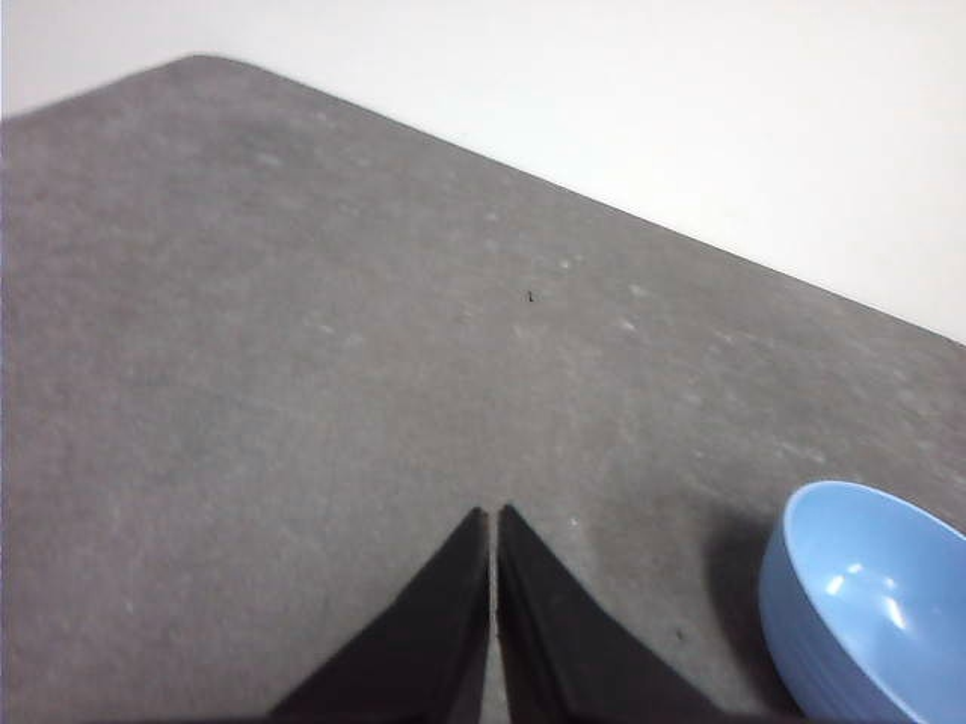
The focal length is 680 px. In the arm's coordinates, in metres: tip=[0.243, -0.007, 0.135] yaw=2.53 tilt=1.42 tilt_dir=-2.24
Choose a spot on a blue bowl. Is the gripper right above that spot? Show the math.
Blue bowl: pixel (864, 572)
Spot straight below the gripper: below the picture
Offset right in the picture: about 0.211 m
Offset up in the picture: about 0.132 m
Picture right, in the arm's axes = (cos(yaw), sin(yaw)) = (cos(2.53), sin(2.53)) = (-0.819, 0.574)
Picture up, in the arm's axes = (-sin(yaw), cos(yaw)) = (-0.574, -0.819)
Move = offset right * picture right + offset up * picture up = 0.211 * (-0.819, 0.574) + 0.132 * (-0.574, -0.819) = (-0.249, 0.013) m
Goal = tip + move = (0.243, -0.007) + (-0.249, 0.013) = (-0.006, 0.006) m
Length of the move = sqrt((-0.249)^2 + 0.013^2) = 0.249 m
Lined up (within 0.02 m)? 0.249 >= 0.02, so no
